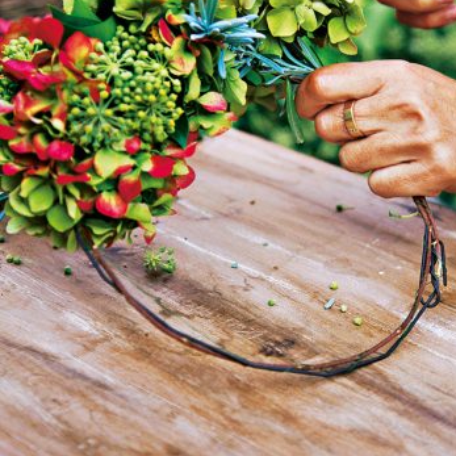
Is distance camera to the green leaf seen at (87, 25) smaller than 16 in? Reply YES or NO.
NO
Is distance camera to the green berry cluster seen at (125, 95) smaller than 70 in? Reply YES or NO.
YES
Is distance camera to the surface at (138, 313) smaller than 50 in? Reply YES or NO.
YES
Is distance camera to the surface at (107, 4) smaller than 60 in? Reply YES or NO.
YES
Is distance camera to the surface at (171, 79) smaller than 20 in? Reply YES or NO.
NO
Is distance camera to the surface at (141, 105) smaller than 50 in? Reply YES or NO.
YES
